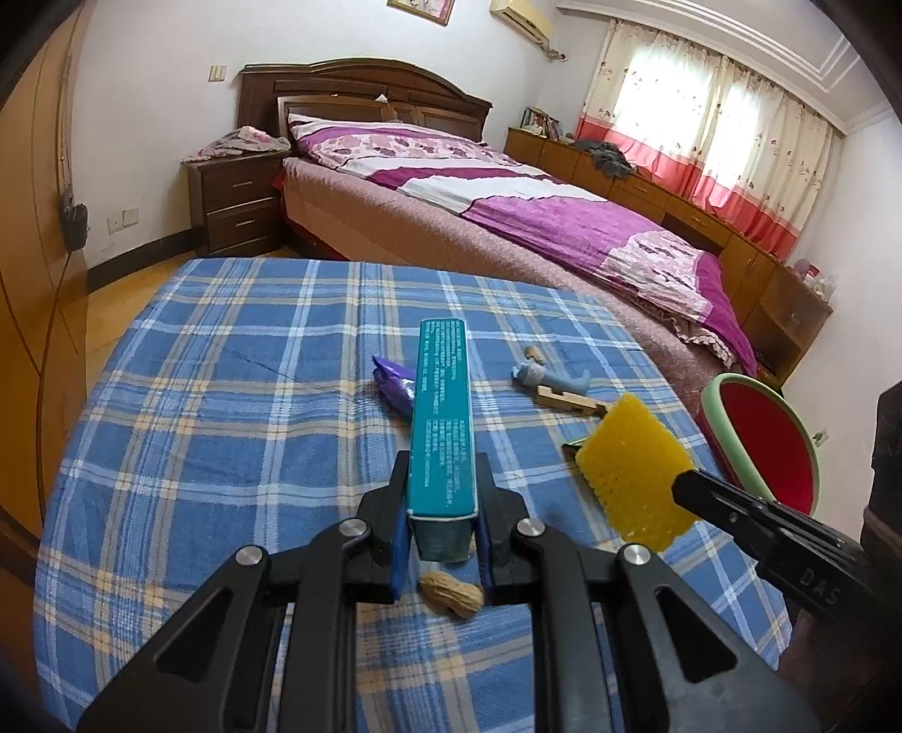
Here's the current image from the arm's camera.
If the arm must approach the wooden clip from the side without crossing over the purple wrapper in the image, should it come from the right or left?

Right

If a vertical crop line were drawn between the wooden clip and the purple wrapper, which side, right or left, should you keep to retain the purple wrapper?

Left

